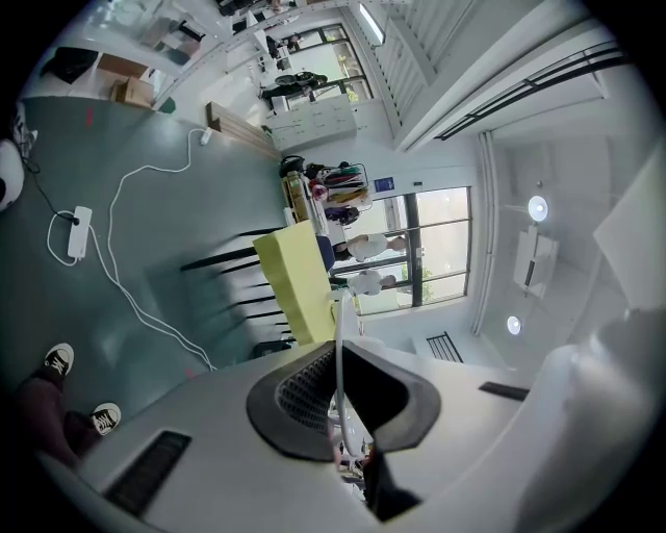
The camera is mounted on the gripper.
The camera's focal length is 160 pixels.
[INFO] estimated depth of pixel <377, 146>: 3.092 m
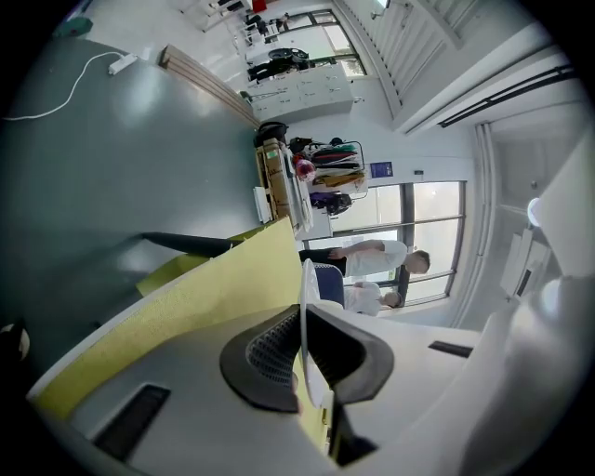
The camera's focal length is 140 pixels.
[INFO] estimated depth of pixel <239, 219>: 1.244 m
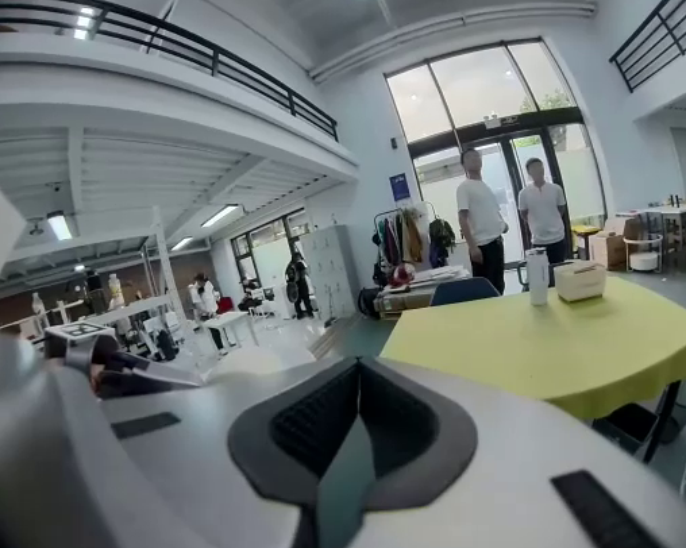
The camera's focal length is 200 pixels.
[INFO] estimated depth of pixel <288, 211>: 4.989 m
